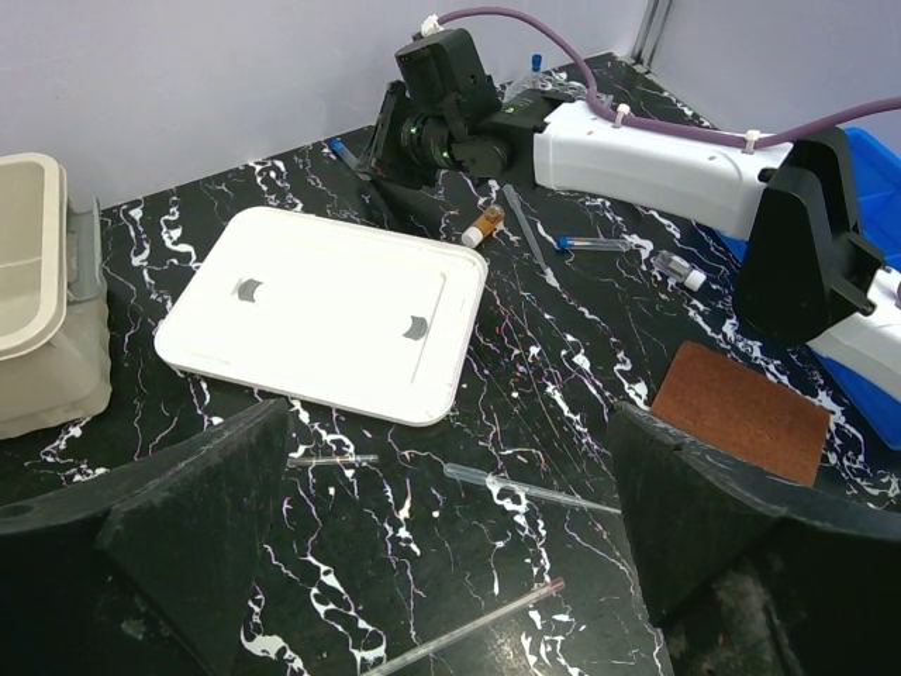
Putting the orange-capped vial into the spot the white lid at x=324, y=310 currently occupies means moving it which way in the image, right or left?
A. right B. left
B.
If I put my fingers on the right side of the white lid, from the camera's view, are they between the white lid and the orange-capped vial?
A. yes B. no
A.
